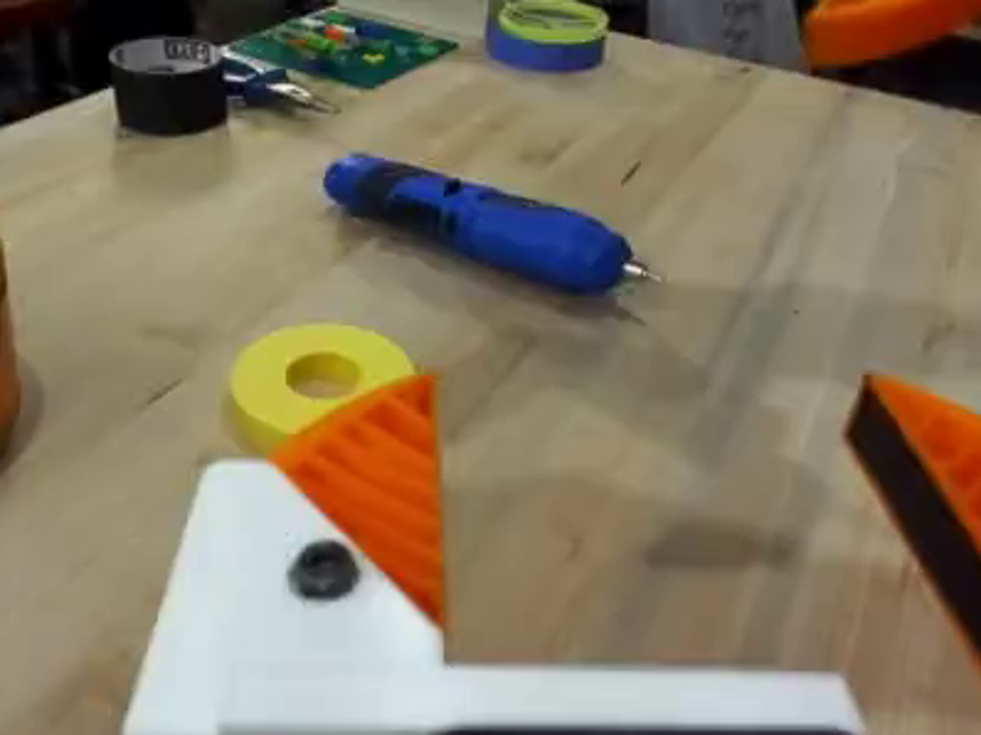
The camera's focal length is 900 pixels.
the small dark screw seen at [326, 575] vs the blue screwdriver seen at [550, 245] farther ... The blue screwdriver.
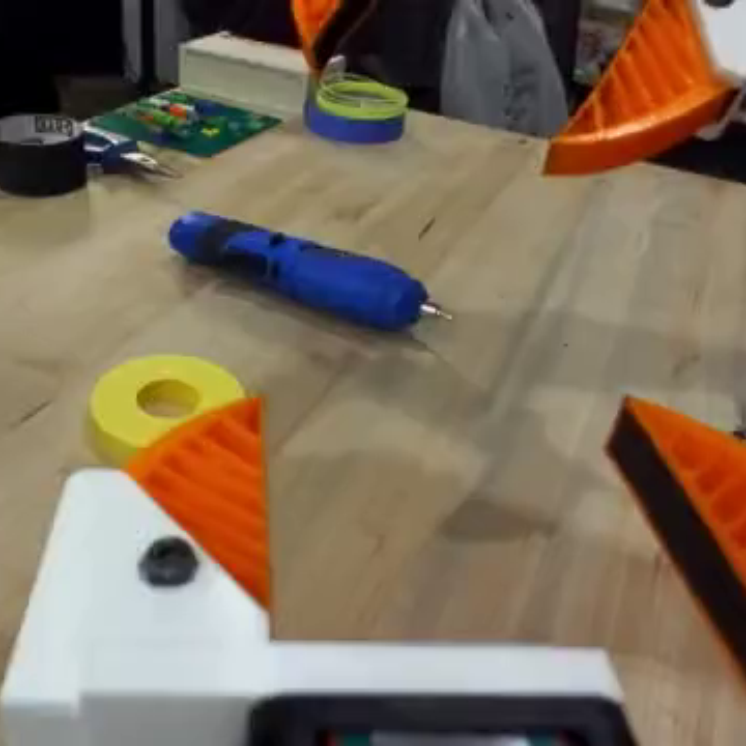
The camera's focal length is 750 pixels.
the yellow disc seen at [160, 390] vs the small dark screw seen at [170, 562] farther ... The yellow disc.
